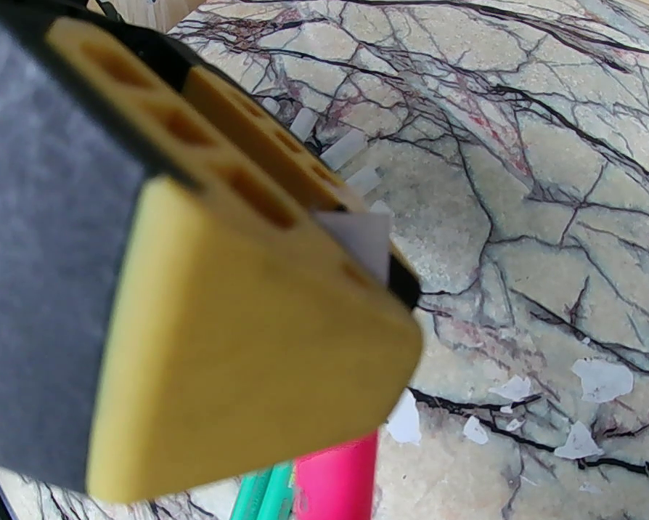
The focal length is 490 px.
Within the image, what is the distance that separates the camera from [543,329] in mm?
244

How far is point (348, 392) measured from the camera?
0.176 ft

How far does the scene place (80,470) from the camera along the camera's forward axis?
4.1cm

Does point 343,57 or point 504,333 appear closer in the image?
point 504,333

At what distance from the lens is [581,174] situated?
28.1 centimetres

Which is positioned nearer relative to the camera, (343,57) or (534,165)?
(534,165)

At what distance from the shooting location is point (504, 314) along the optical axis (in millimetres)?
255

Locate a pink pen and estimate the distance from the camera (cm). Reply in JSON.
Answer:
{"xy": [340, 486], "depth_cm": 7.5}

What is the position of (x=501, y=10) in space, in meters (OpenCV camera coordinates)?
(0.163, -0.235, 0.387)

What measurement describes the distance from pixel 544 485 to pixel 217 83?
226 mm

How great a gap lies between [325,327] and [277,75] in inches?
16.44

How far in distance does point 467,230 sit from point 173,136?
10.24 inches

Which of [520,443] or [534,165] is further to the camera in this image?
[534,165]

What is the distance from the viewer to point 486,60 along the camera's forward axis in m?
0.357

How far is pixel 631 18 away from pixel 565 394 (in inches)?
14.21

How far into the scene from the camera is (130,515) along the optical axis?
261 mm

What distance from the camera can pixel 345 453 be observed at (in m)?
0.074

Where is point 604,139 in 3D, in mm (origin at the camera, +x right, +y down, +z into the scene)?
(193, -85, 288)
